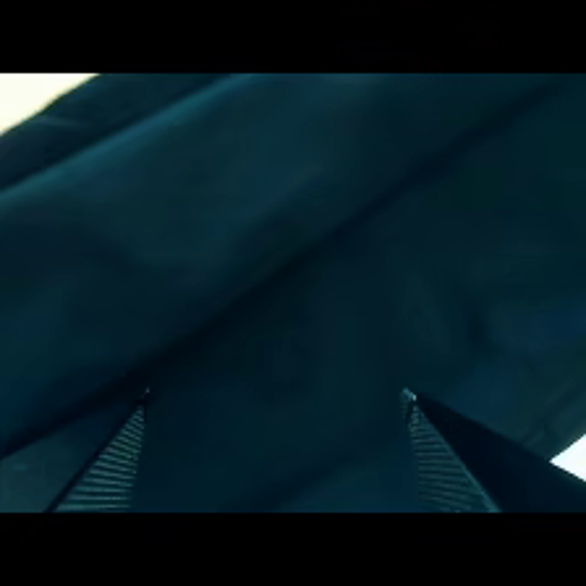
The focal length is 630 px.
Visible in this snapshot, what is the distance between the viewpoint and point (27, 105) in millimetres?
231

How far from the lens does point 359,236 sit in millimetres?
225

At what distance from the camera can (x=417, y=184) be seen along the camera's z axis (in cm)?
23.4
